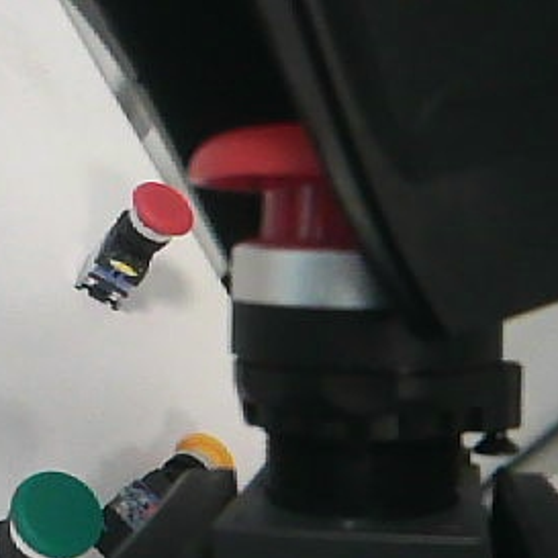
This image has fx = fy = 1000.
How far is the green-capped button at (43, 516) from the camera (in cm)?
41.1
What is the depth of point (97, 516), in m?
0.427
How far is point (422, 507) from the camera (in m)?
0.102
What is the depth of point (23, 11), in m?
0.742
